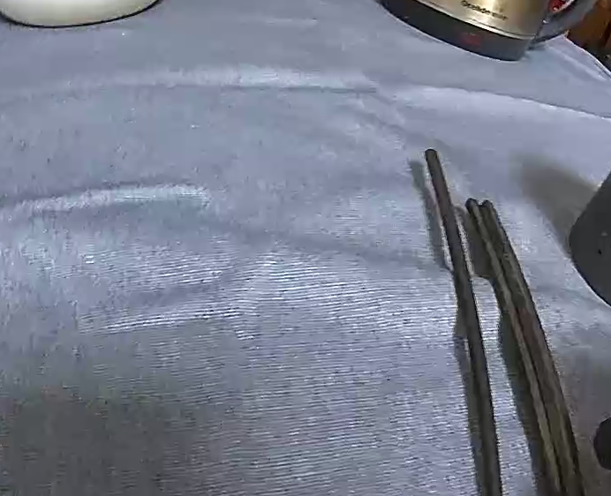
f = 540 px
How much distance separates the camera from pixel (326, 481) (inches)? Approximately 6.4 in.
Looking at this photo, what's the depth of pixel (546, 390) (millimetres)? I'd say 204 mm.
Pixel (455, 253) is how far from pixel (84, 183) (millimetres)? Estimated: 172 mm.
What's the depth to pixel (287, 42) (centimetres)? The camera is 38.3 cm from pixel (287, 42).
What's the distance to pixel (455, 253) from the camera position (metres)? 0.246 m or so.
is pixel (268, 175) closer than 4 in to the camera nope
